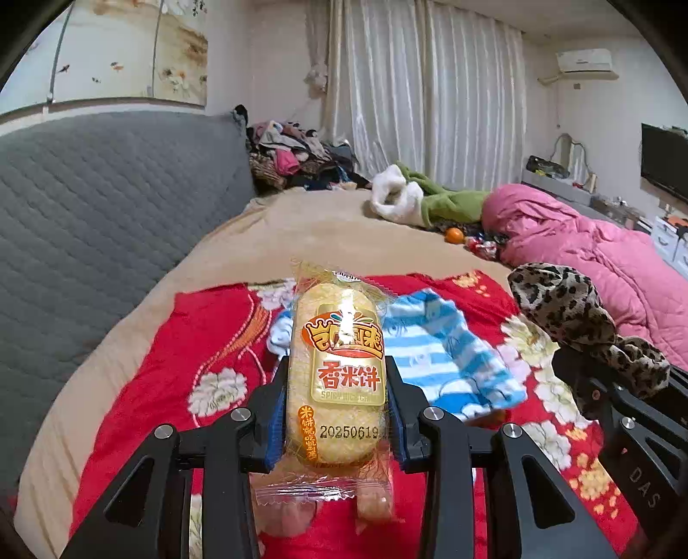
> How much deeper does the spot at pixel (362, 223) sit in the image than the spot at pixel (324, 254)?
25.7 centimetres
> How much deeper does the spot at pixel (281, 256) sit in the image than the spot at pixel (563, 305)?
66.7 centimetres
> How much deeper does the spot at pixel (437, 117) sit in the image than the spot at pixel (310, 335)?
192.9 centimetres
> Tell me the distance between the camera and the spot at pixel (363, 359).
9.7 centimetres
